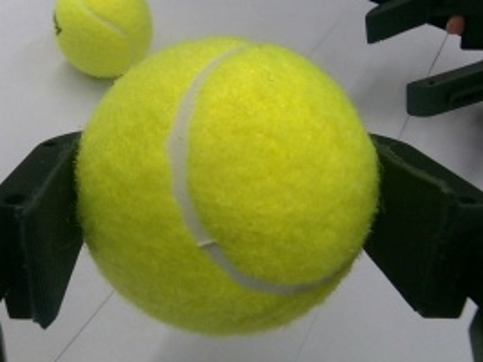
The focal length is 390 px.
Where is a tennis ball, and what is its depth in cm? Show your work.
Location: (104, 28)
Endpoints: (55, 27), (151, 27)
Size in the image = 151 - 55 = 96 px
Real size ≈ 6.1 cm
Distance = focal length * real size / size in the image = 390 * 6.1 / 96 = 24.8 cm
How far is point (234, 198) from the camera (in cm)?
6.6
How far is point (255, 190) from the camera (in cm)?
6.6
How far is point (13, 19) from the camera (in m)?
0.314
